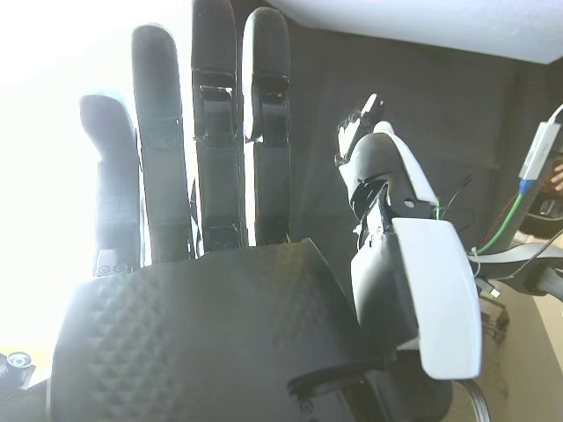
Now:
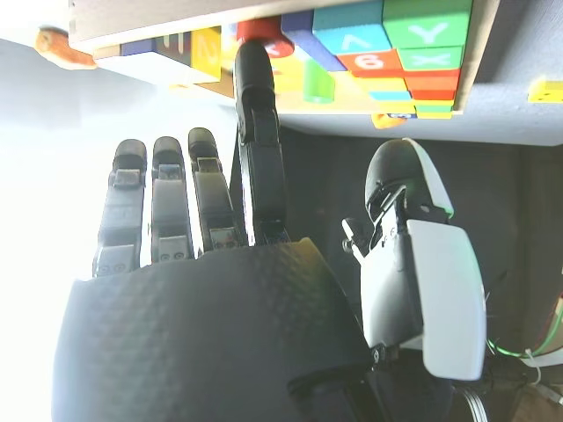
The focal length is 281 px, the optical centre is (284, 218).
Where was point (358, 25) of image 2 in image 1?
out of view
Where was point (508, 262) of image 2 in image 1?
[477, 186]
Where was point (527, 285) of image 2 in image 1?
[490, 210]
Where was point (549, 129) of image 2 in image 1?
[546, 37]
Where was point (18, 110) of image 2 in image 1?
out of view
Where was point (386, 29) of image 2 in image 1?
out of view
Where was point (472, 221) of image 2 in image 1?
[454, 141]
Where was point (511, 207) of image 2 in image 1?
[494, 132]
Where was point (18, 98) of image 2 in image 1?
out of view
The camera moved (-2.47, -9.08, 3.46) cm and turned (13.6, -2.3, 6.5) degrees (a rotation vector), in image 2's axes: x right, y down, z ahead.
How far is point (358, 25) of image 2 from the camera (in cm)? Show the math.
In image 1: out of view, so can't triangulate
Estimated depth ≈ 11.5 cm
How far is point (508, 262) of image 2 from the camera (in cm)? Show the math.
In image 1: (477, 186)
Lens distortion: too large to triangulate
Estimated depth ≈ 71.9 cm
